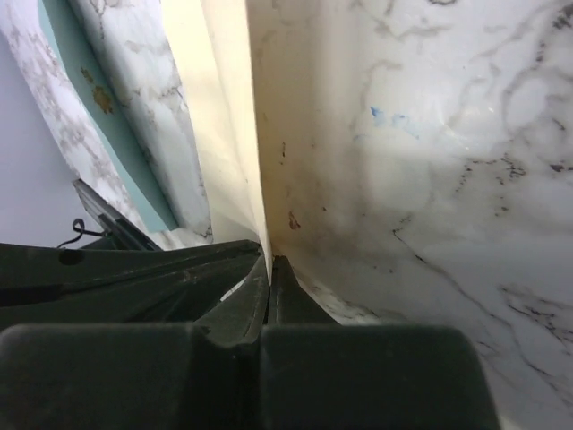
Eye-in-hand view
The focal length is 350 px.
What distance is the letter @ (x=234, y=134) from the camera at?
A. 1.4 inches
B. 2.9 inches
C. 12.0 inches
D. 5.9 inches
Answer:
D.
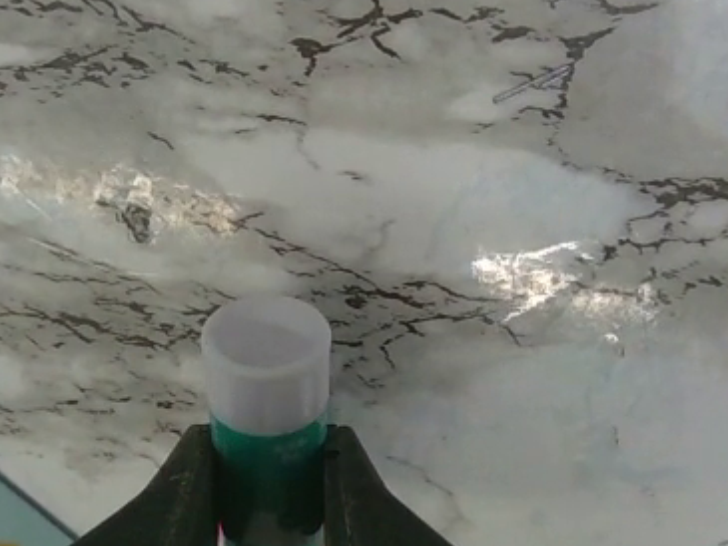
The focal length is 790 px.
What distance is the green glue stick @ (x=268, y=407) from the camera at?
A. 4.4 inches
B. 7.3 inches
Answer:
A.
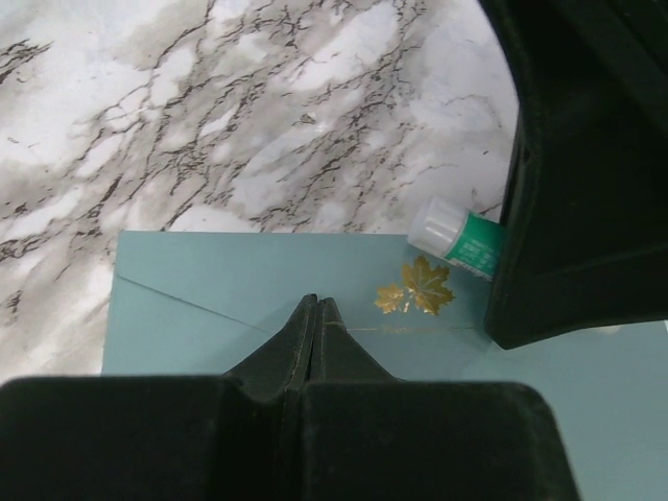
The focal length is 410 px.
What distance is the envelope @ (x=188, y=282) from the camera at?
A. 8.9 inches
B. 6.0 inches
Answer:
B.
